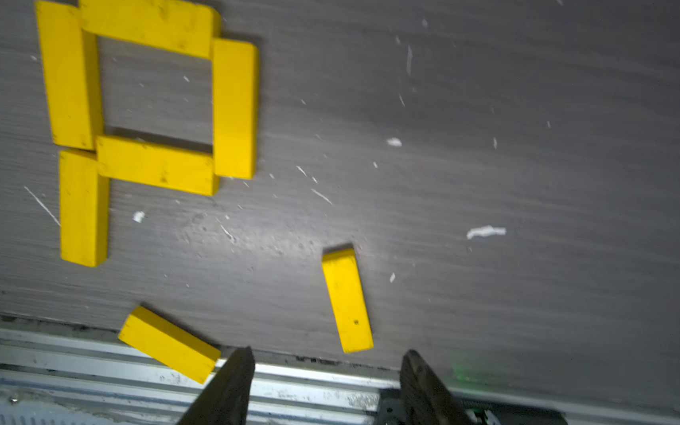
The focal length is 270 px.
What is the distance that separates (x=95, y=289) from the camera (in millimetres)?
257

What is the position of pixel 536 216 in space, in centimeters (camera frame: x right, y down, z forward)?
(16.6, 0.3, 22.8)

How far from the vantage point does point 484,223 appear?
230 mm

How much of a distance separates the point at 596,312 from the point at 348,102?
0.288 meters

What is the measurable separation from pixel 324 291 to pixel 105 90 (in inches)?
9.33

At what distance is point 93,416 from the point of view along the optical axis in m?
0.299

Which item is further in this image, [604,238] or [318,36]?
[604,238]

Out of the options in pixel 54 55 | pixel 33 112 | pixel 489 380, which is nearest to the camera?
pixel 54 55

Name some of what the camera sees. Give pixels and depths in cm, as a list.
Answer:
- building blocks (154,166): 21.0 cm
- metal rail (89,356): 27.9 cm

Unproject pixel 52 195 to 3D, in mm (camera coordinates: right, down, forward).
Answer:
(-255, -15, 234)

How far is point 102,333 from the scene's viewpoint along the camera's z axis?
10.76 inches

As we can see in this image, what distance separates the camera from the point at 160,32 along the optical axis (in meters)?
0.184

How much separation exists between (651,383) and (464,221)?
258 mm

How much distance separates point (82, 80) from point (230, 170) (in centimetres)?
11.9

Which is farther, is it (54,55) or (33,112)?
(33,112)

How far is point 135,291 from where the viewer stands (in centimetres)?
25.7

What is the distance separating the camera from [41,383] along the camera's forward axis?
28.7 cm

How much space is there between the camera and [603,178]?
0.218 m
